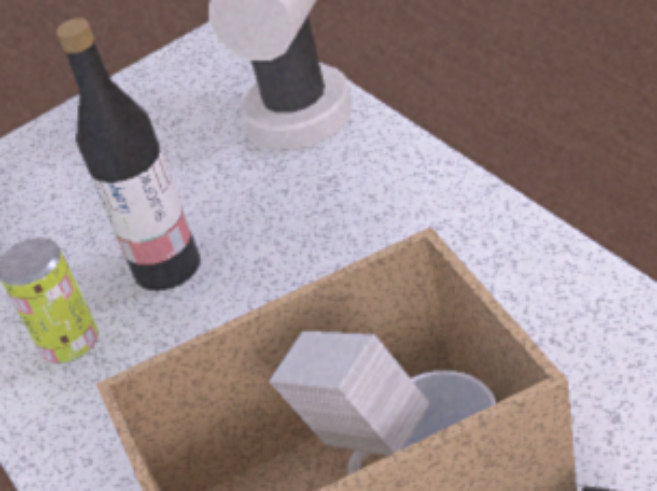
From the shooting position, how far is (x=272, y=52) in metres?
1.30

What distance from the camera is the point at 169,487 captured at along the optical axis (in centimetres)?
101.6

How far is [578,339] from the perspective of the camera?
42.97 inches

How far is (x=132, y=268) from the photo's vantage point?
4.080 ft

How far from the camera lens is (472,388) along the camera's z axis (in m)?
0.94

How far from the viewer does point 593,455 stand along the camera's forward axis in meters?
0.99

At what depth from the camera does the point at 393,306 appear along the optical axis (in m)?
1.01

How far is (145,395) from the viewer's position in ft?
3.09
